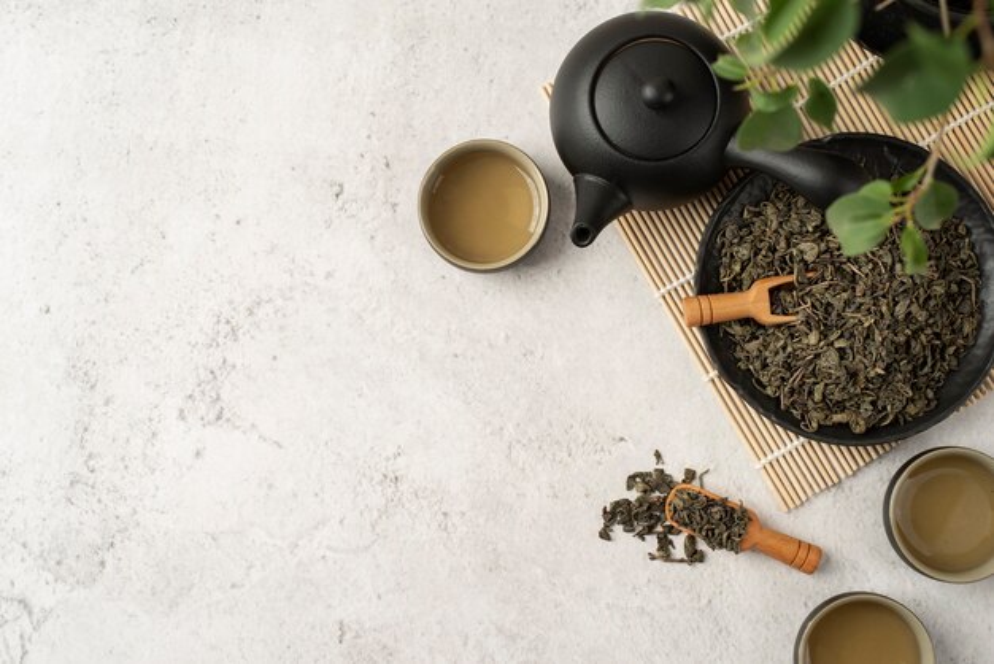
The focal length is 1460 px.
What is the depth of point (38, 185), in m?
0.886
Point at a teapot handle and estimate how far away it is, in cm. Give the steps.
Pixel: (804, 170)
Opposite edges: (724, 153), (866, 183)
Apparent size = sqrt((866 - 724)**2 + (183 - 153)**2) = 145 px
Actual size ~ 7.2 cm
Distance = focal length * actual size / apparent size = 1460 * 7.2 / 145 = 72.5 cm
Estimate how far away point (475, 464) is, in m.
0.850
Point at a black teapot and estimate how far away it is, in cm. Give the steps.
Pixel: (664, 123)
Opposite edges: (553, 88), (864, 183)
Apparent size = sqrt((864 - 553)**2 + (183 - 88)**2) = 325 px
Actual size ~ 16.5 cm
Distance = focal length * actual size / apparent size = 1460 * 16.5 / 325 = 74.1 cm
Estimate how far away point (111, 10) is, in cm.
88.6
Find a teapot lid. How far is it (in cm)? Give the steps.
Pixel: (654, 99)
Opposite edges: (594, 111), (716, 88)
Apparent size = sqrt((716 - 594)**2 + (111 - 88)**2) = 124 px
Actual size ~ 6.3 cm
Distance = focal length * actual size / apparent size = 1460 * 6.3 / 124 = 74.2 cm
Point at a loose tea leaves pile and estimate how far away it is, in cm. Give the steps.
Pixel: (848, 316)
Opposite edges: (721, 266), (959, 358)
Apparent size = sqrt((959 - 721)**2 + (358 - 266)**2) = 255 px
Actual size ~ 13.3 cm
Distance = focal length * actual size / apparent size = 1460 * 13.3 / 255 = 76.1 cm
